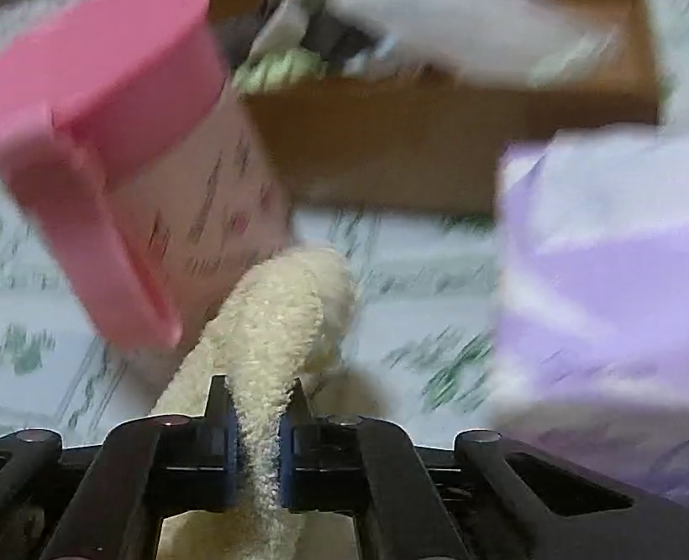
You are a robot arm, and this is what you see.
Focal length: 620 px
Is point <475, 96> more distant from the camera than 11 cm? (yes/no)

Yes

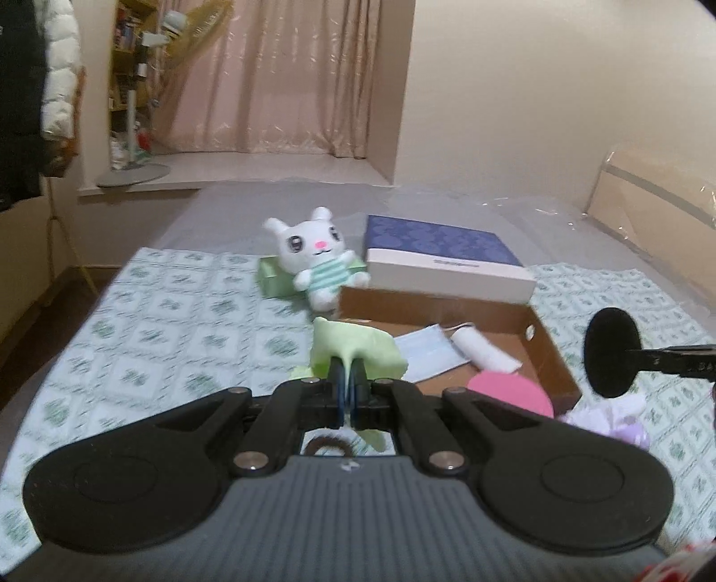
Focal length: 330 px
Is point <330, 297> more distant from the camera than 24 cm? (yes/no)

Yes

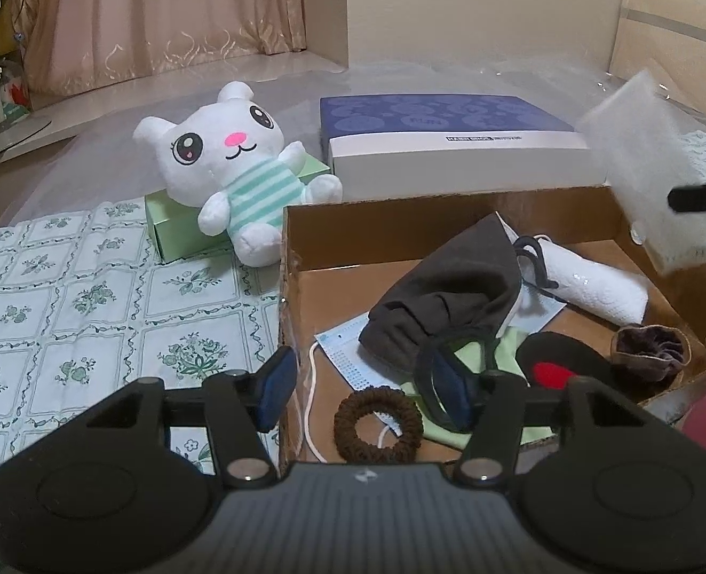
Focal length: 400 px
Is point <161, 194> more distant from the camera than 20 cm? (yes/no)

Yes

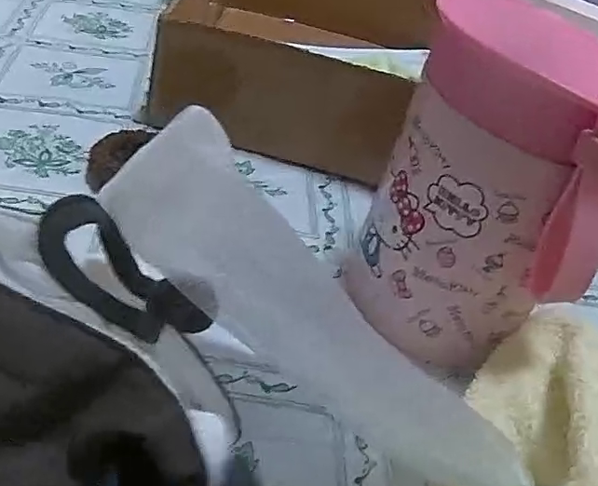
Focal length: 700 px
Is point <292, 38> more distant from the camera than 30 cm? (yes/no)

Yes

